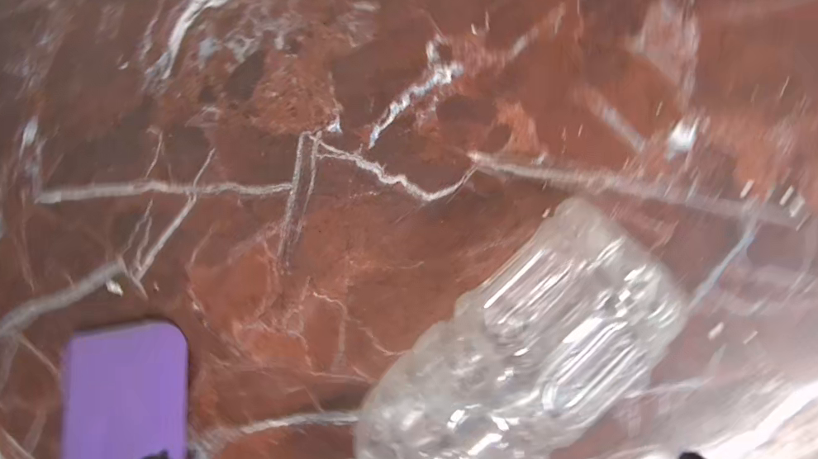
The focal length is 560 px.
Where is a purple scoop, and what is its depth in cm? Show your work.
Position in the image: (124, 372)
Edge pixels: (64, 421), (185, 423)
Apparent size = √((185 - 64)² + (423 - 421)²) = 121 px
Real size ≈ 5.9 cm
Depth = focal length · real size / apparent size = 560 · 5.9 / 121 = 27.3 cm
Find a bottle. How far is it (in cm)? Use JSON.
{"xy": [559, 334], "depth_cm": 18.6}
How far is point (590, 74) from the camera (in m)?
0.244
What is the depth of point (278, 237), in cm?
26.6
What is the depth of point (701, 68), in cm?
23.7
